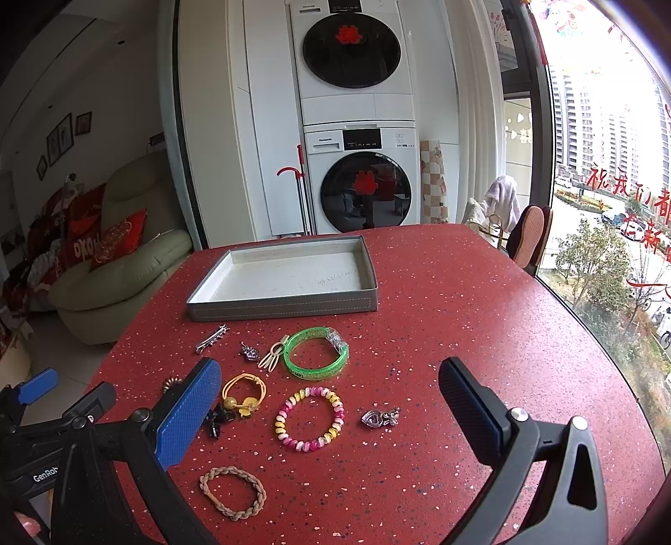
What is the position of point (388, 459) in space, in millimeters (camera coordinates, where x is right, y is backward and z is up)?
(50, -178, -146)

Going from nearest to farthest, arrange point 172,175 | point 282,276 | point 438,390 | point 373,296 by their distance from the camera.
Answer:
1. point 438,390
2. point 373,296
3. point 282,276
4. point 172,175

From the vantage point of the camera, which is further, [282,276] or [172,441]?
[282,276]

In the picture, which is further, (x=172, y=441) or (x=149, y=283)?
(x=149, y=283)

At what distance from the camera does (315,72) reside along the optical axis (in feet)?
3.19

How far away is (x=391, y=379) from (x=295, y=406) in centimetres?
10.3

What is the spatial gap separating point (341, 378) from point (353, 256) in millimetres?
296

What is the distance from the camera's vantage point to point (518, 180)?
120.2cm

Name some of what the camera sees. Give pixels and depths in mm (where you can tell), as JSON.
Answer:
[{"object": "grey tray", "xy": [285, 306], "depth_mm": 353}, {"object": "red speckled table", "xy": [461, 302], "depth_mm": 349}, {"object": "pink-and-yellow beaded bracelet", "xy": [309, 418]}]

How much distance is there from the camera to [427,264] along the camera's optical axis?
0.46m

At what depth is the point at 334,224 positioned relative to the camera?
141.6 cm

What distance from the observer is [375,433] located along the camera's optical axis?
0.663 ft

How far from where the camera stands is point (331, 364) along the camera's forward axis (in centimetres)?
26.4

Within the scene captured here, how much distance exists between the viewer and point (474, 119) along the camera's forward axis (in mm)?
902

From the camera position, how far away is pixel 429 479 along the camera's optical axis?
154mm

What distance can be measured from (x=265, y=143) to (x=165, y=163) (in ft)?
2.32

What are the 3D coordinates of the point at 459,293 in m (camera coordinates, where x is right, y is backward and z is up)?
(0.207, -0.369, -0.011)

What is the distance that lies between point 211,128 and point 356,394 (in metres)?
1.16
